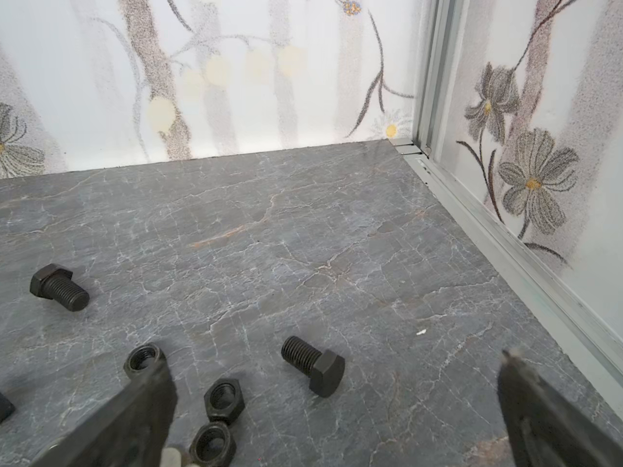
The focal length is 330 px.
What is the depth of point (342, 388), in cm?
21.0
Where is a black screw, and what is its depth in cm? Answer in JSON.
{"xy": [321, 365], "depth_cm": 19.7}
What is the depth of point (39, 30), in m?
0.383
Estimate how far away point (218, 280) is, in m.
0.281
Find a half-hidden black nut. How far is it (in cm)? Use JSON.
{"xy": [211, 450], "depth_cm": 18.0}
